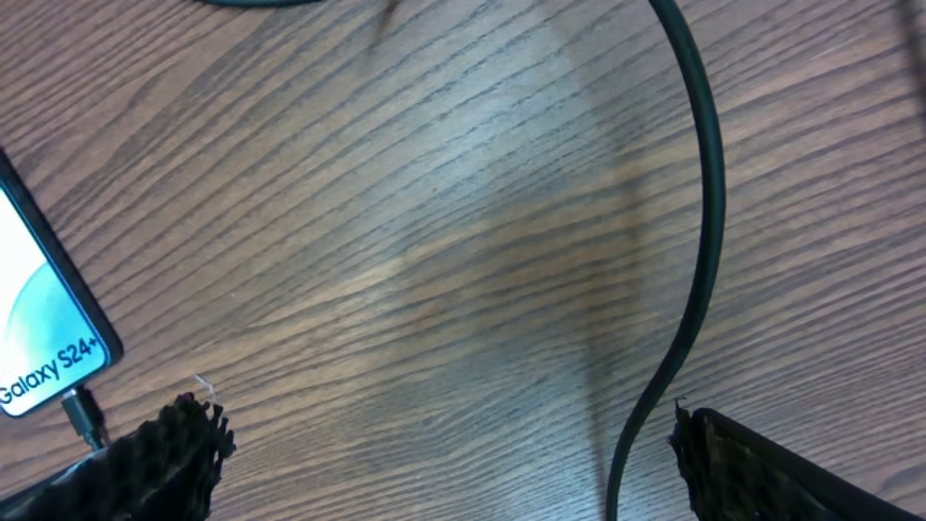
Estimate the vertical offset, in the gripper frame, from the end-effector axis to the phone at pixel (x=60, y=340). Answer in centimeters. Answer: 6.0 centimeters down
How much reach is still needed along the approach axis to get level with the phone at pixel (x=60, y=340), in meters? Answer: about 0.117 meters
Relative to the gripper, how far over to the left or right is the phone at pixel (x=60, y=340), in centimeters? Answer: 19.6 centimeters left
